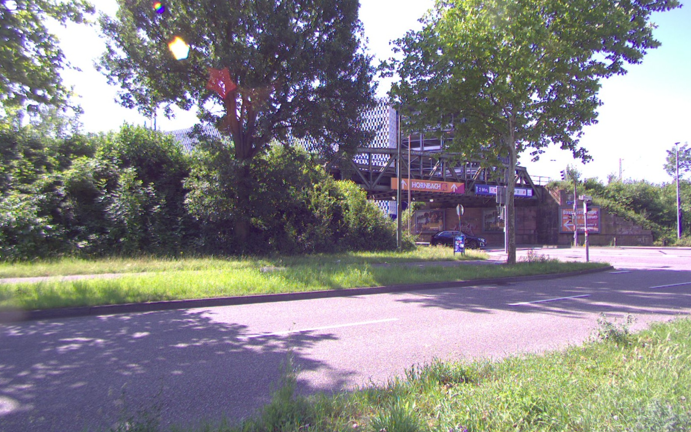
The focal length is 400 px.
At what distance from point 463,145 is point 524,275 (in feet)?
22.6

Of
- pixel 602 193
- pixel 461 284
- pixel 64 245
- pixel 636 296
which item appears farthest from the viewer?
pixel 602 193

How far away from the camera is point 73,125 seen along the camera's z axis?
24.0 metres

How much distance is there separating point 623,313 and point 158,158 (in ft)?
75.7

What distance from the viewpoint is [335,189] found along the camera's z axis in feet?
89.2

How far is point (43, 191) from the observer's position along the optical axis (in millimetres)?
18301

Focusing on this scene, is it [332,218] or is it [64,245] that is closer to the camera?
[64,245]

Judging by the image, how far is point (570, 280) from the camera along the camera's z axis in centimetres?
1281

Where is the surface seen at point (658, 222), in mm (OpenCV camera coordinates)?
(33768, 698, 44218)

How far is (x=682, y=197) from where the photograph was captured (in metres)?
47.4

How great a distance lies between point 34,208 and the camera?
703 inches

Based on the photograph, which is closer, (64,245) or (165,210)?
(64,245)

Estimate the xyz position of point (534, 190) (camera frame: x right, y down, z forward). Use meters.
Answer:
(21.91, -2.78, 47.30)

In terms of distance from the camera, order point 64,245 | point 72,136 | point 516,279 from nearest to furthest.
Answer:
point 516,279, point 64,245, point 72,136

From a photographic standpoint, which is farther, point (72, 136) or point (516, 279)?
point (72, 136)

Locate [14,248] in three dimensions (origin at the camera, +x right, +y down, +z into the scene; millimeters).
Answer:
(-13069, 1234, 15749)

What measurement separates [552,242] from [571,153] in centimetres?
2273

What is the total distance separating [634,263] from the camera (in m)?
19.6

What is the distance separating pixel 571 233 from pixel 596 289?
31.9 metres

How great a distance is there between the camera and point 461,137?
19.4 m

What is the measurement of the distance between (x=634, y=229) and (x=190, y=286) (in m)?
47.9

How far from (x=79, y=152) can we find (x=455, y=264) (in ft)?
70.9

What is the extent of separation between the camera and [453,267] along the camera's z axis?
49.9 ft
